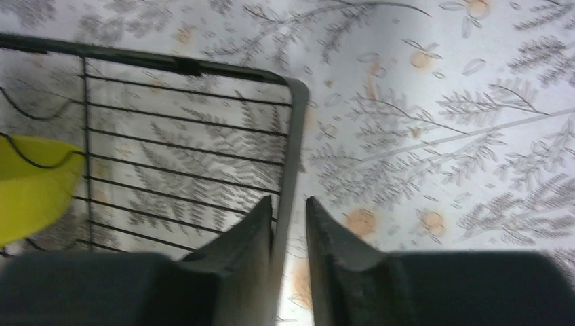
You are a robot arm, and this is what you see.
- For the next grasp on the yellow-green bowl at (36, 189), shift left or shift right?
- Left
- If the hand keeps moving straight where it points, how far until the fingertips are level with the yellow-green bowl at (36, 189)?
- Around 1.9 cm
